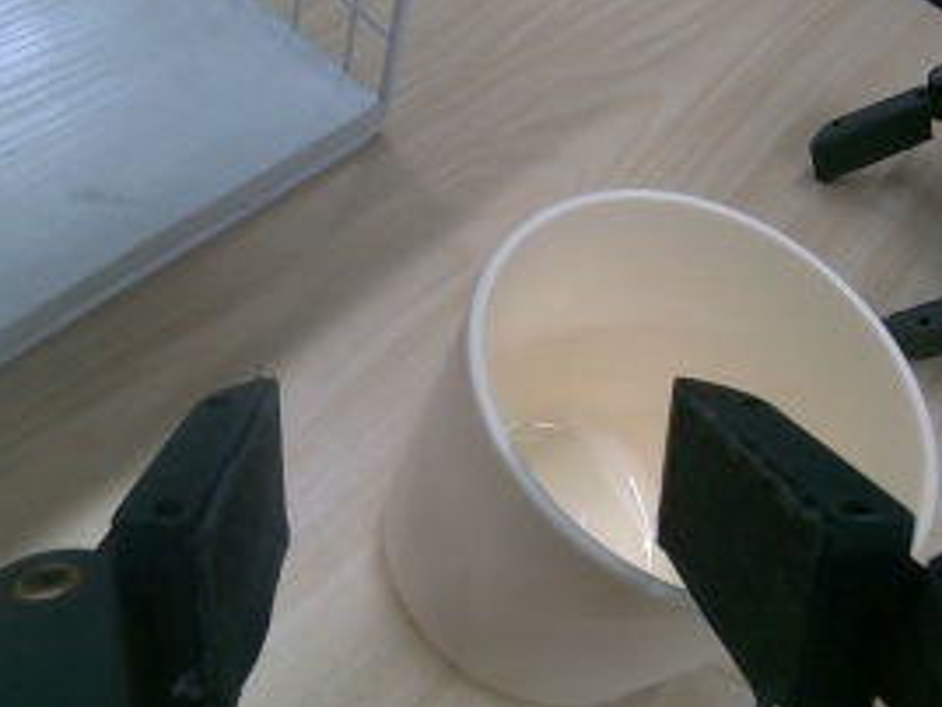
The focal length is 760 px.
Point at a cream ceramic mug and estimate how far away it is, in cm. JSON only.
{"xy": [642, 292], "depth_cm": 16.6}
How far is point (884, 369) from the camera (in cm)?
13.7
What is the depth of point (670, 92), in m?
0.31
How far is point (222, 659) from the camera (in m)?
0.07
